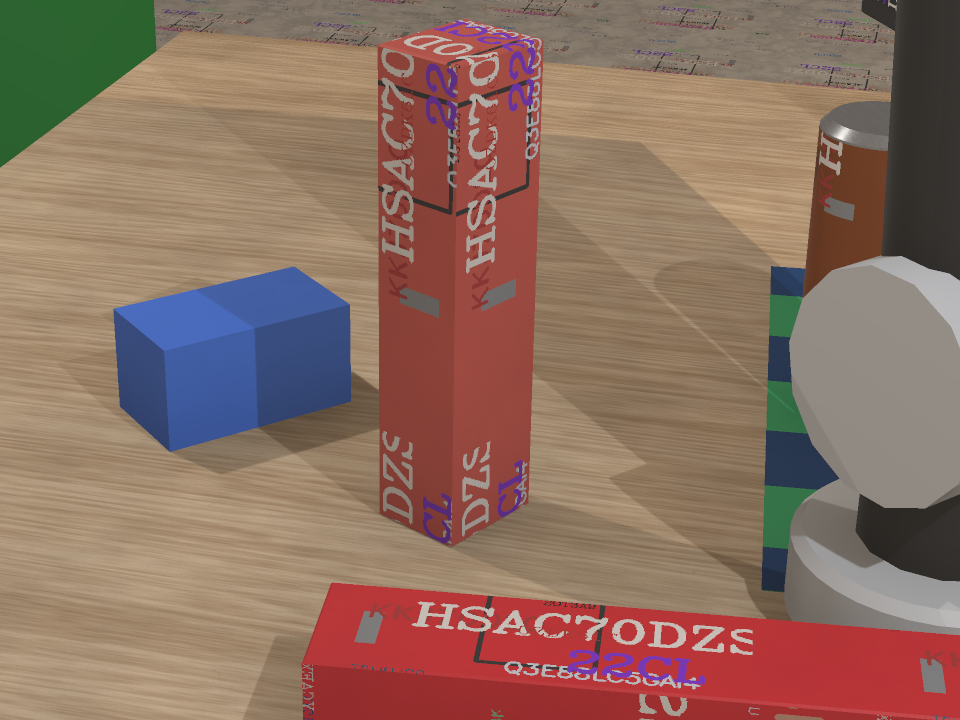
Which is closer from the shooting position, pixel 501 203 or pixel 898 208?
pixel 898 208

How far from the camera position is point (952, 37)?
60.6cm

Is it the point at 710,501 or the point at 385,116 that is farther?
the point at 710,501

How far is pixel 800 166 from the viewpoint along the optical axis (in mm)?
1151

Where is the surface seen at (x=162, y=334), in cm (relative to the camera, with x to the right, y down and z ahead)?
(-13.2, -1.1, 81.7)

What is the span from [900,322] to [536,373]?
28.5 cm

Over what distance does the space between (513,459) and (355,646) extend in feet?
0.521

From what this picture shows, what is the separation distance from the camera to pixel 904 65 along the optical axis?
0.627m

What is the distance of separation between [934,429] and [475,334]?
17.8 centimetres

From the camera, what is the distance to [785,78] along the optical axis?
336.8cm

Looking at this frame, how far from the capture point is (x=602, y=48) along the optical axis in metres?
3.508

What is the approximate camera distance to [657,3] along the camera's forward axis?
378.2cm

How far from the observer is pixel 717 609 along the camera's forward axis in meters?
0.722

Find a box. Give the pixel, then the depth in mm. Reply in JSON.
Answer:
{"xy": [457, 274], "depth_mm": 708}

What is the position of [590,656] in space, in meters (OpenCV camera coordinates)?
(0.035, 0.094, 0.628)

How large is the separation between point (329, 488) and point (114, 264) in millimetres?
259

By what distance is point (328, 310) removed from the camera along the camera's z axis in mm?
842

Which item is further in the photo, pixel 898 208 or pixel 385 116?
pixel 385 116
